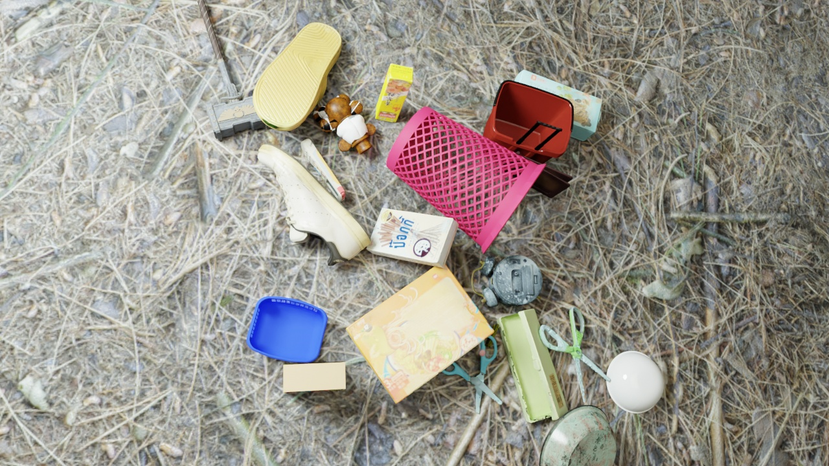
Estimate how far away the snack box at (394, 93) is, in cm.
103.6
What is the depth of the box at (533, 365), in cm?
102.6
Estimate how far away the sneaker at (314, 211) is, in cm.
99.8
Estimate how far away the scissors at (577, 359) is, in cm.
104.0
